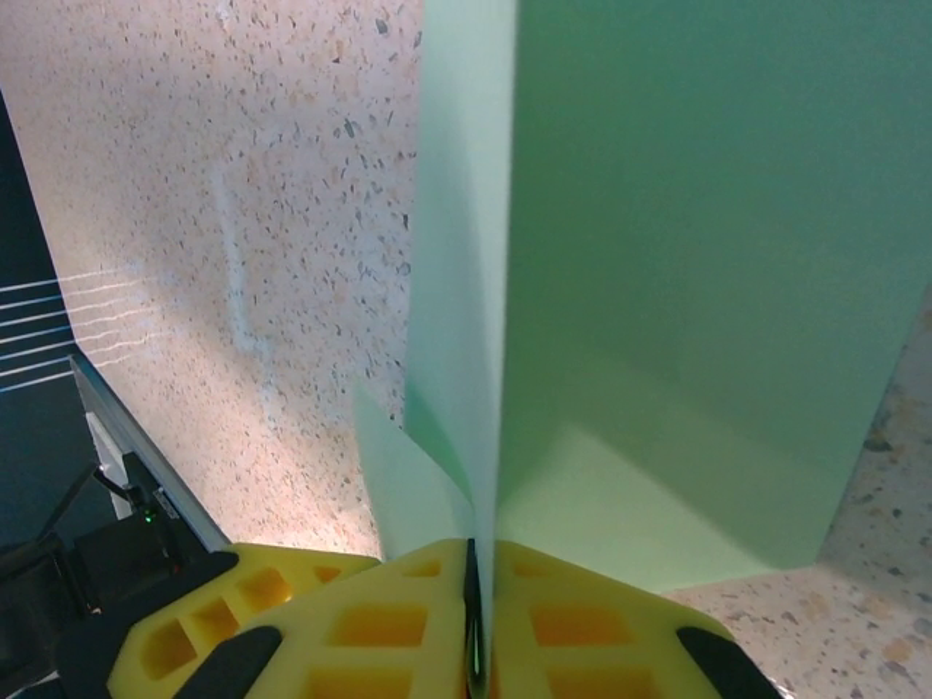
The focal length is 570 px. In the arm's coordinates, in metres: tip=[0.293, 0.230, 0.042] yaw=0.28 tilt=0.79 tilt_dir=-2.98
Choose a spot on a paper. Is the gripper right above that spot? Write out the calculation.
Paper: pixel (685, 291)
Spot straight below the gripper: (565, 503)
Gap right in the picture ≈ 0.016 m
Gap up in the picture ≈ 0.044 m
Picture right, in the arm's axes = (cos(yaw), sin(yaw)) = (cos(0.28), sin(0.28)) = (0.961, 0.276)
Picture up, in the arm's axes = (-sin(yaw), cos(yaw)) = (-0.276, 0.961)
Move = gap right × picture right + gap up × picture up = 0.016 × (0.961, 0.276) + 0.044 × (-0.276, 0.961) = (0.003, 0.047) m
New position = tip + move = (0.293, 0.230) + (0.003, 0.047) = (0.296, 0.277) m
Length of the move = √(0.003² + 0.047²) = 0.047 m
Lined up (within 0.02 m)? 0.047 ≥ 0.02, so no
